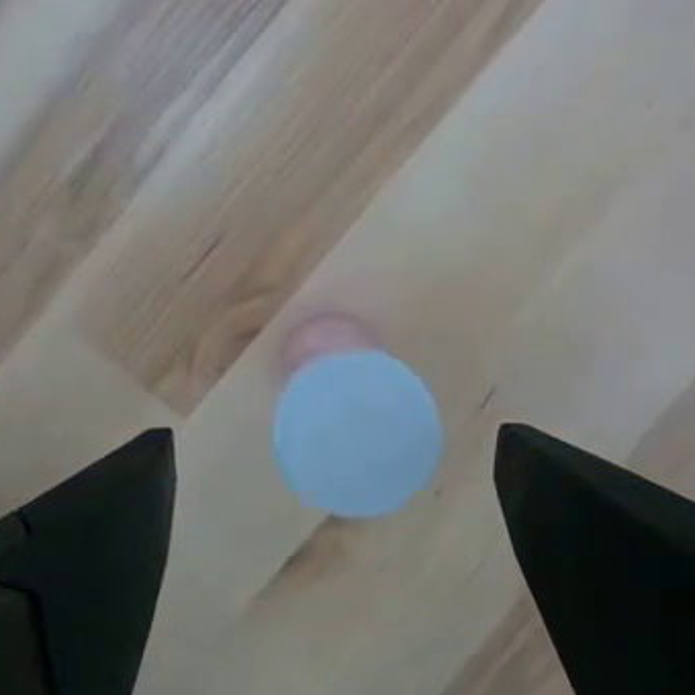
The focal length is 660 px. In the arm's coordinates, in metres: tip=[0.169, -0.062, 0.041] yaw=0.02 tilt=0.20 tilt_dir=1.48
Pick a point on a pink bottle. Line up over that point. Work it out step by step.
Pink bottle: pixel (354, 436)
Spot straight below the gripper: (335, 456)
Error right in the picture ≈ 0.002 m
Error up in the picture ≈ 0.005 m
Picture right, in the arm's axes = (cos(yaw), sin(yaw)) = (cos(0.02), sin(0.02)) = (1.000, 0.020)
Picture up, in the arm's axes = (-sin(yaw), cos(yaw)) = (-0.020, 1.000)
Move = error right · picture right + error up · picture up = 0.002 · (1.000, 0.020) + 0.005 · (-0.020, 1.000) = (0.002, 0.005) m
Target = tip + move = (0.169, -0.062) + (0.002, 0.005) = (0.171, -0.057) m
Length of the move = √(0.002² + 0.005²) = 0.005 m
Lined up to begin with (within 0.02 m)? 0.005 < 0.02, so yes
